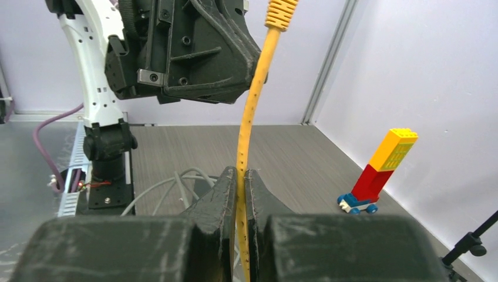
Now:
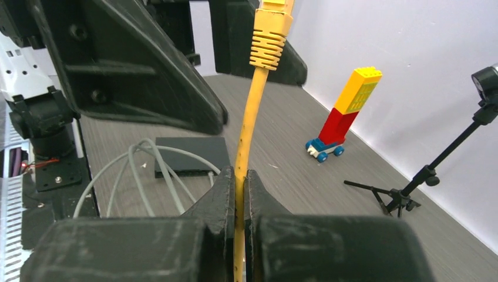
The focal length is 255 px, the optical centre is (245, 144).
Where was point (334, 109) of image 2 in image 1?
[368, 165]
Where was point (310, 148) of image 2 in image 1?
[343, 202]
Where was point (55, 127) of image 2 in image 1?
[116, 153]
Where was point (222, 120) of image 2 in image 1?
moved
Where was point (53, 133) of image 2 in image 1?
[112, 158]
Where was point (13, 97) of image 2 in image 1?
[92, 124]
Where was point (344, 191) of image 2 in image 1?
hidden
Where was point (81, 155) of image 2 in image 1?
[128, 182]
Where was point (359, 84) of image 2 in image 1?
[394, 143]
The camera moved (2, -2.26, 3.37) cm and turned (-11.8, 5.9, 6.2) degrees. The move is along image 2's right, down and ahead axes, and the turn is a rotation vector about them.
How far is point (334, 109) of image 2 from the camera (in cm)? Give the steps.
In image 1: (368, 165)
Lens distortion: small
Corrected for the turn = (368, 165) rotated by (11.8, -5.9, -6.2) degrees = (337, 101)
Disparity in y = 101 − 109 = -8 px, too small to triangulate
Estimated depth ≈ 58.2 cm
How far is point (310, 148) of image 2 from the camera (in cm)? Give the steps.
In image 1: (343, 202)
Lens distortion: small
Corrected for the turn = (343, 202) rotated by (11.8, -5.9, -6.2) degrees = (315, 139)
Disparity in y = 139 − 148 = -9 px, too small to triangulate
Estimated depth ≈ 65.3 cm
